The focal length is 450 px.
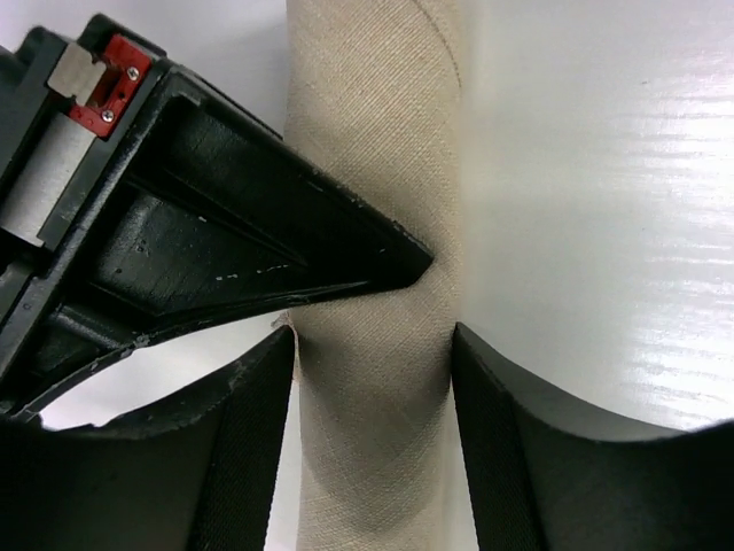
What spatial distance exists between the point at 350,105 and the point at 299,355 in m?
0.081

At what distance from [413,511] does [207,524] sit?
0.321ft

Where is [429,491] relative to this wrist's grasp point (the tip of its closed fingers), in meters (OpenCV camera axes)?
(0.021, 0.055, 0.005)

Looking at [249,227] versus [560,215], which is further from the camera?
[560,215]

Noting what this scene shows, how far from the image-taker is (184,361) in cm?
21.9

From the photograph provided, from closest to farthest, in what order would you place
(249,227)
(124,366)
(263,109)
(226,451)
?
(226,451) < (249,227) < (263,109) < (124,366)

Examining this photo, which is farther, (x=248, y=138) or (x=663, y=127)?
(x=663, y=127)

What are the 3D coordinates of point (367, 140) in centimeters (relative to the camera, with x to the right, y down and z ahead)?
(-0.2, -3.8, 12.5)

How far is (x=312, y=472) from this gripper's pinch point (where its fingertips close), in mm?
55

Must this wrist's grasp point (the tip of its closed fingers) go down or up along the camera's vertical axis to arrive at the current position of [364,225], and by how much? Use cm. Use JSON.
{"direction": "up", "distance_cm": 3.2}

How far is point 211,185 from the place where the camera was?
10.0 cm

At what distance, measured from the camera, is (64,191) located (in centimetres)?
8.9

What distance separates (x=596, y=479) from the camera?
0.168ft

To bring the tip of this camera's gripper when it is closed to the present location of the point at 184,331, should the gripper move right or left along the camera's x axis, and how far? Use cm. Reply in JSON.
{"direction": "left", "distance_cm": 4.5}

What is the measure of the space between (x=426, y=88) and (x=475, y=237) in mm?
48

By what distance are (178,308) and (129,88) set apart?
0.164 feet

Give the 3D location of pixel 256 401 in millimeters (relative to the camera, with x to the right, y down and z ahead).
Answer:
(-26, 28, 101)

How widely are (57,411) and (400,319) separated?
265 millimetres

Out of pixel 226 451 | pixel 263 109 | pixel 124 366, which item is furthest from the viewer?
pixel 124 366

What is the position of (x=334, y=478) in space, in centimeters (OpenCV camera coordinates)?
(-1.3, 6.8, 15.3)

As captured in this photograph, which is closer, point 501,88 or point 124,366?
point 501,88

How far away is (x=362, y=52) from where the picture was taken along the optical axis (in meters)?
0.126

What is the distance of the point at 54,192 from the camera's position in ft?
0.292

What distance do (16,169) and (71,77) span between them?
21 millimetres

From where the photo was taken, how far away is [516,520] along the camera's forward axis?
8.0cm

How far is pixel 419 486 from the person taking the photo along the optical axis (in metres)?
0.152

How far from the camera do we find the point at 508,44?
0.435 feet
